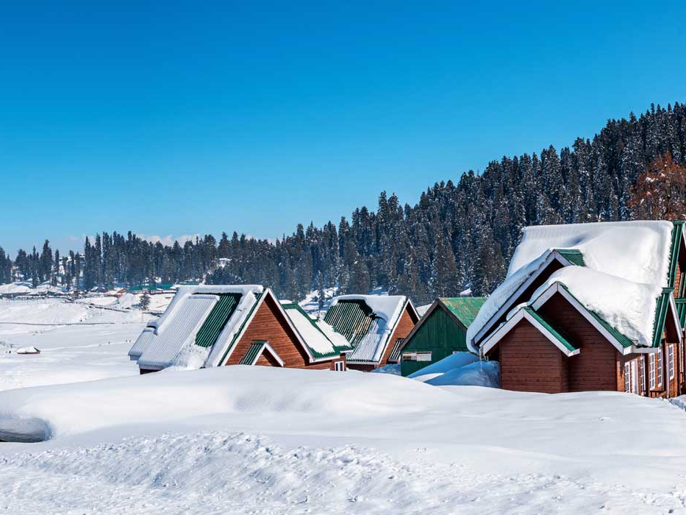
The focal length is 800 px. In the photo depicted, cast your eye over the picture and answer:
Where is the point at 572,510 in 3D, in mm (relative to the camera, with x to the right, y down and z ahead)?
(2693, 2984, 9583)

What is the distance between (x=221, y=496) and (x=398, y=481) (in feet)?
8.61

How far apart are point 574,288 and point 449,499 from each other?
46.3 feet

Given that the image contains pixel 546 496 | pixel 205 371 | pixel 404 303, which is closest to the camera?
pixel 546 496

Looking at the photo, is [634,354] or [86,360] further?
[86,360]

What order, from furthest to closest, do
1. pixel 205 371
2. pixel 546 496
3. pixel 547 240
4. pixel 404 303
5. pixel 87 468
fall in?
pixel 404 303, pixel 547 240, pixel 205 371, pixel 87 468, pixel 546 496

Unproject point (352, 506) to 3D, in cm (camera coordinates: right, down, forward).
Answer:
(12, 330, 1066)

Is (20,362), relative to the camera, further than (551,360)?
Yes

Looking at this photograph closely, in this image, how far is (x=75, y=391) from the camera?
19.1 m

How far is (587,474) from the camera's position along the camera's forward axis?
11.2 m

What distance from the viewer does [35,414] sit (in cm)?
1705

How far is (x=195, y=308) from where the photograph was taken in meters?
31.0

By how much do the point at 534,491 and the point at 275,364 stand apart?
20.8 meters

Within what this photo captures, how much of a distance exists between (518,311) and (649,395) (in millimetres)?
5644

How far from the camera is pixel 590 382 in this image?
23.4 m

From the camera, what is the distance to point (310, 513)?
10545 millimetres

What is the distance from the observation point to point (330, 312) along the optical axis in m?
42.0

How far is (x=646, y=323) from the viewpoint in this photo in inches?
919

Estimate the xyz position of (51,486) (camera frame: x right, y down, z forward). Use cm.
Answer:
(-475, 373, 1287)

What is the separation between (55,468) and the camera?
14.3 meters

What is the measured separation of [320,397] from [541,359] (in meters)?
8.31

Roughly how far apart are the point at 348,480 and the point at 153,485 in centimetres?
330
